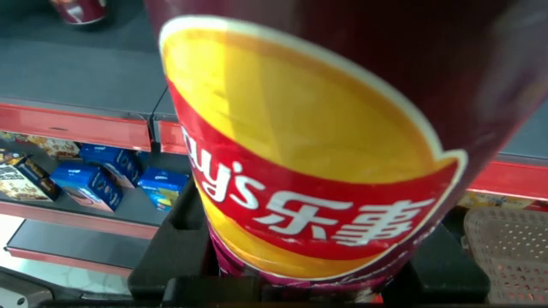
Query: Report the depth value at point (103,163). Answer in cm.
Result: 65.1 centimeters
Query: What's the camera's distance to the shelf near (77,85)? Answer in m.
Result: 0.392 meters
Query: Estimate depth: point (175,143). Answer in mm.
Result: 346 millimeters
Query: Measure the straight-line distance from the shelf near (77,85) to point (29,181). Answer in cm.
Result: 42.8 centimeters
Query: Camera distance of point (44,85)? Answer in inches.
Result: 15.5 inches
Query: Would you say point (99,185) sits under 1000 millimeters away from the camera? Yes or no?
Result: yes
